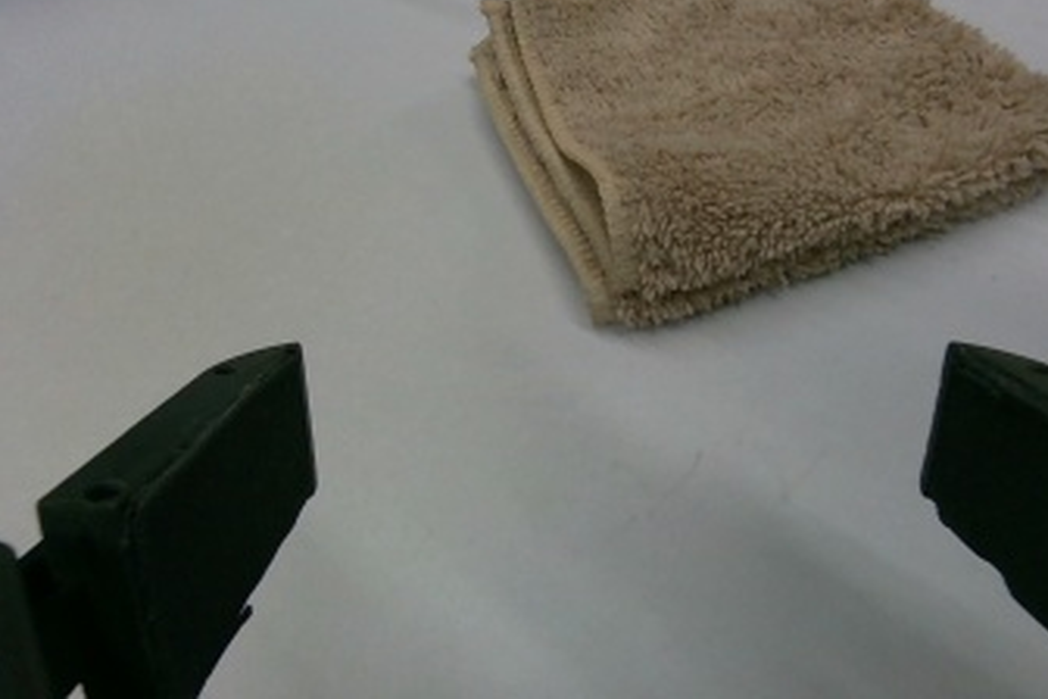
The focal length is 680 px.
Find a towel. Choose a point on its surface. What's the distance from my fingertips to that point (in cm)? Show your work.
Where the fingertips would meet: pixel (607, 364), depth ~ 11.2 cm
Towel: pixel (768, 123), depth ~ 17.1 cm
Forward = object depth - fingertip depth = 17.1 - 11.2 = 5.9 cm
Right of the fingertips ~ 4.6 cm
Down from the fingertips ~ -5.7 cm
Distance = sqrt(forward**2 + right**2 + down**2) = sqrt(5.9**2 + 4.6**2 + (-5.7)**2) = 9.4 cm
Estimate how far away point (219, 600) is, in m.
0.071
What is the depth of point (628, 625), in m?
0.124
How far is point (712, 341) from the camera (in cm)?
15.8
